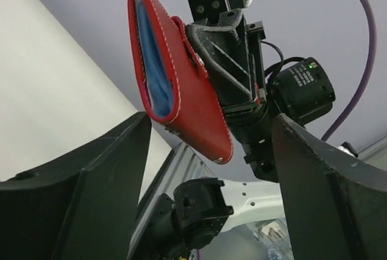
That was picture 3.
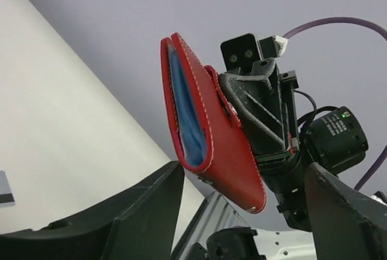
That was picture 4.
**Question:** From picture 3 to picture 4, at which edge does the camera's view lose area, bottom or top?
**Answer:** bottom

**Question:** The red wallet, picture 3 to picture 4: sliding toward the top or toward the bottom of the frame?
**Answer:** toward the bottom

